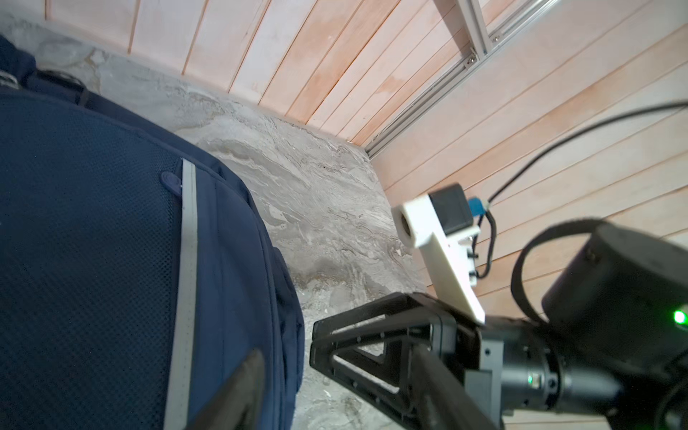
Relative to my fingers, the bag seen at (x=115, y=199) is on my left.
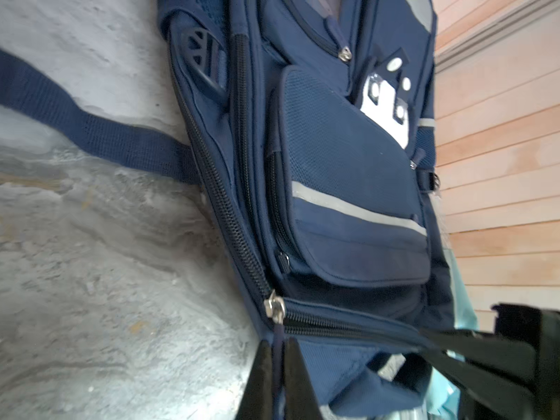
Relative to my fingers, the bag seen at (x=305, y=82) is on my right.
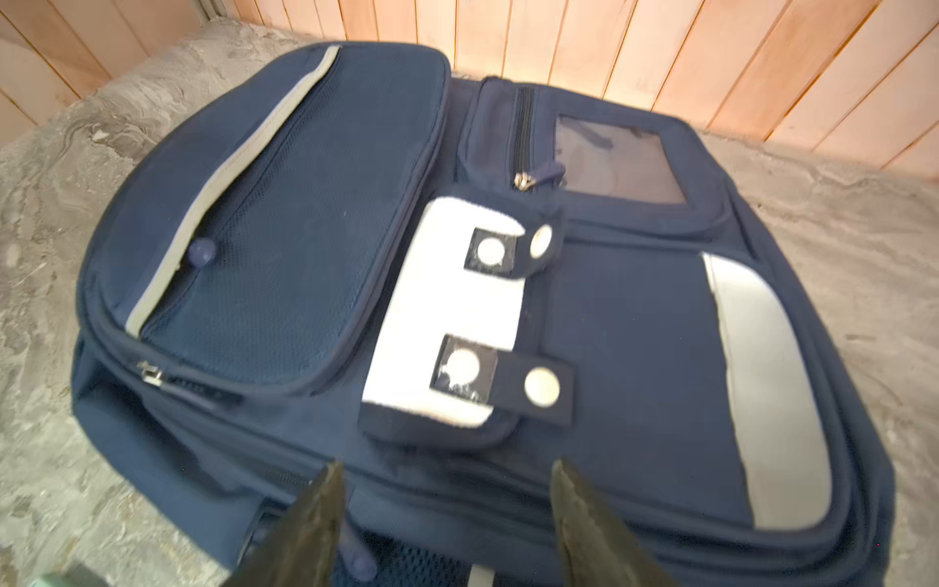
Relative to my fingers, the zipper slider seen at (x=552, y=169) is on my right.
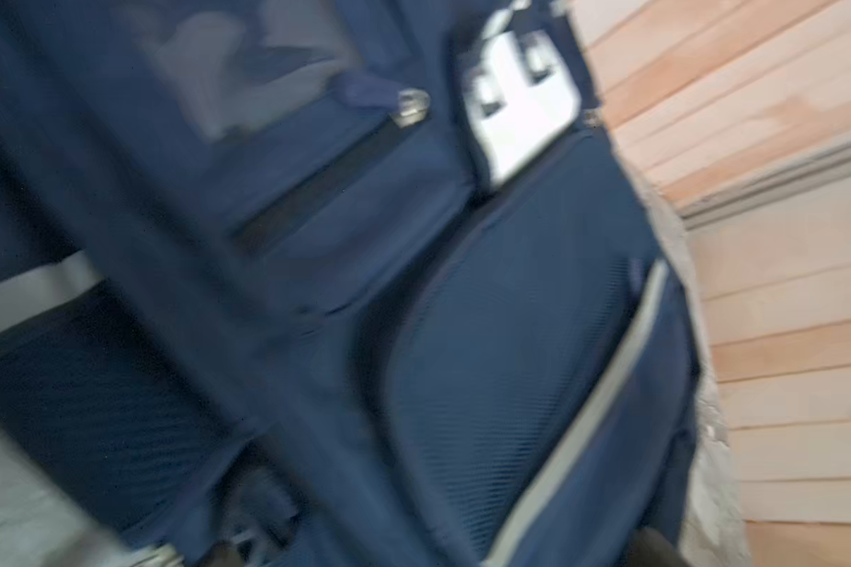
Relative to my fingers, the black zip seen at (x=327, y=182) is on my left.
